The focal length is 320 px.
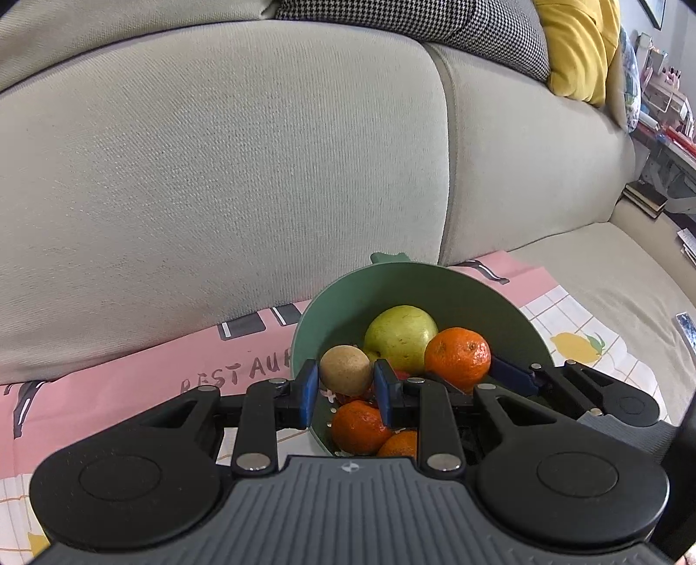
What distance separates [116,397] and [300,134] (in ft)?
0.962

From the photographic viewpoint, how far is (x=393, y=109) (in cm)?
31.1

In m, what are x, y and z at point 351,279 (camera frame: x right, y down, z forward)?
(-0.001, -0.007, 0.252)

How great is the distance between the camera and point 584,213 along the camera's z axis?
614 mm

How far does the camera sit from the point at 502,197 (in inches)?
17.32

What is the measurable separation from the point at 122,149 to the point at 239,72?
12.3 cm

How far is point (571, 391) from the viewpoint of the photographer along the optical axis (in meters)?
0.151

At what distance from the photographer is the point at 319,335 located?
23.9 cm

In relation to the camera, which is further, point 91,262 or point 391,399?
point 91,262

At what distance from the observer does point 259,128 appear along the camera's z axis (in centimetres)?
25.5

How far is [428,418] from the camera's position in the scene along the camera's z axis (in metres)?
0.079

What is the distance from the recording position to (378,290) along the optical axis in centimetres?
27.1

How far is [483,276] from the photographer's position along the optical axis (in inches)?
15.88

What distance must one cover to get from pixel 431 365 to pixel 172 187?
9.81 inches

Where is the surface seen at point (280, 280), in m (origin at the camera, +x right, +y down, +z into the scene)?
(-0.073, -0.008, 0.324)

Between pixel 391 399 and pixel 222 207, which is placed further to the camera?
pixel 222 207

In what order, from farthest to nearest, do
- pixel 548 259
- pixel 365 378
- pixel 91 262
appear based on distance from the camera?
pixel 548 259, pixel 91 262, pixel 365 378

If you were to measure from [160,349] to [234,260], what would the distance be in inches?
4.55

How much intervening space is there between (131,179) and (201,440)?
0.801ft

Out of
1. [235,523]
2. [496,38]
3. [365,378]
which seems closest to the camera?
[235,523]

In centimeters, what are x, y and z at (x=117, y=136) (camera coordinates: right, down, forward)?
(-19.6, -12.7, 19.6)

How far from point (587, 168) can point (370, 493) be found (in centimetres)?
79.4

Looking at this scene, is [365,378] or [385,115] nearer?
[365,378]
